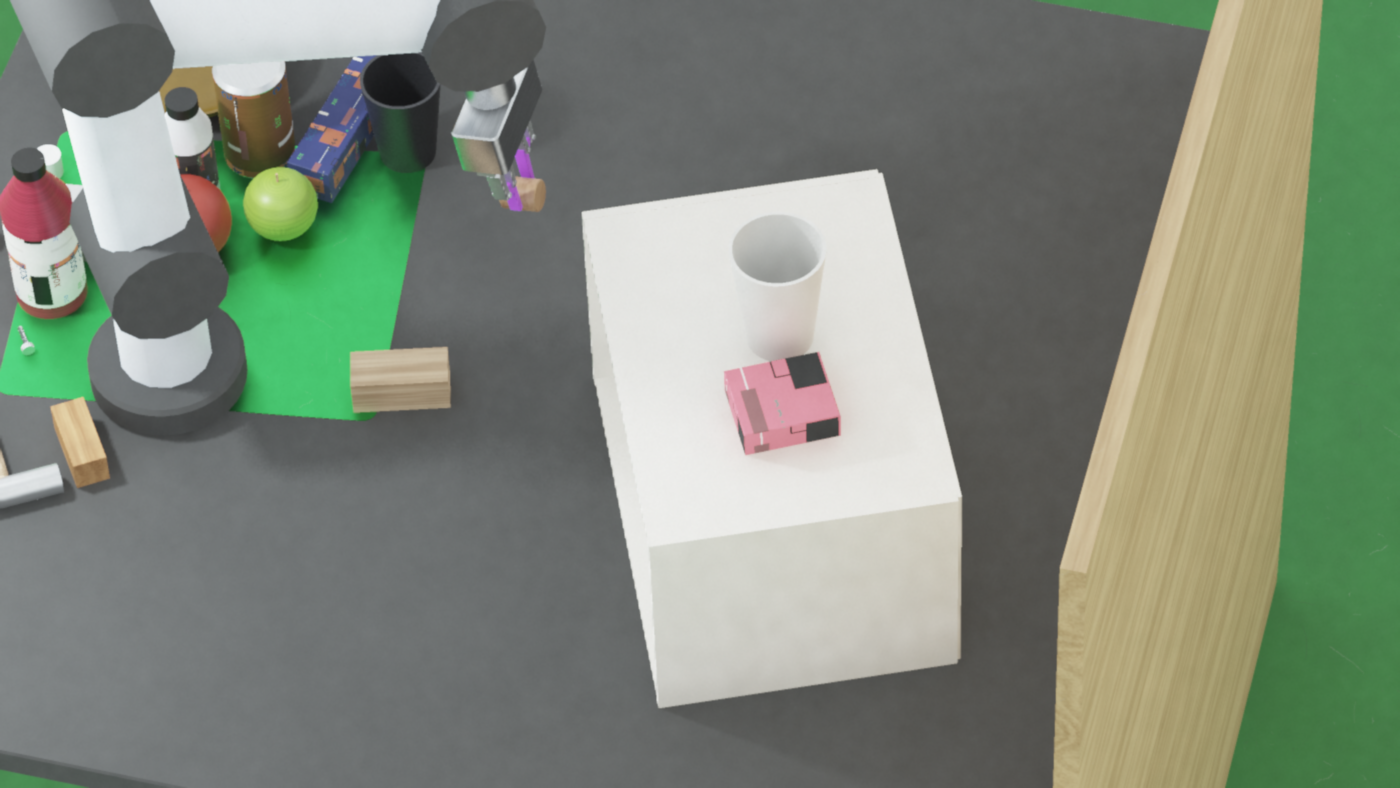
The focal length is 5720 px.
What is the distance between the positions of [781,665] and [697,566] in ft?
0.554

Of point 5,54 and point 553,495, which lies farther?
point 5,54

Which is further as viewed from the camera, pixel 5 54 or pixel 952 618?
pixel 5 54

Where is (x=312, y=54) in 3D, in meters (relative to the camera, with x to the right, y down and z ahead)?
(-0.328, -0.287, 4.842)

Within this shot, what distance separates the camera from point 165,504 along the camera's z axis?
5.032 metres

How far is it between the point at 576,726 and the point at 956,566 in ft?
1.170

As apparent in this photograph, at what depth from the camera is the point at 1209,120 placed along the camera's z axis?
454.6cm

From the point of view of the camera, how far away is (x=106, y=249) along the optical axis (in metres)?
4.943

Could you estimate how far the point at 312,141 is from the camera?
17.201 feet

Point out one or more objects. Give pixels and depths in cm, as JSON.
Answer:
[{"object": "can", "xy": [254, 116], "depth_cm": 519.8}, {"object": "bottle", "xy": [41, 239], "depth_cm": 508.5}]

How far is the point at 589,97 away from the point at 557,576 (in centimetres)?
56.0

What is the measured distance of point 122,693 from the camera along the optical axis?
490.3 centimetres

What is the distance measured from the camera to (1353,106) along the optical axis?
640.2cm

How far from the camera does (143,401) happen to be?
5061 mm

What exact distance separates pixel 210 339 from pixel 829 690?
0.663 m

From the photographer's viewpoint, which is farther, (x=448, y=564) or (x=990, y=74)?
(x=990, y=74)

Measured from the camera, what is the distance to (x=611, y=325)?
485.3 centimetres

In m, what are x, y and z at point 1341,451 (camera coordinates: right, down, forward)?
(0.683, 0.061, 6.093)
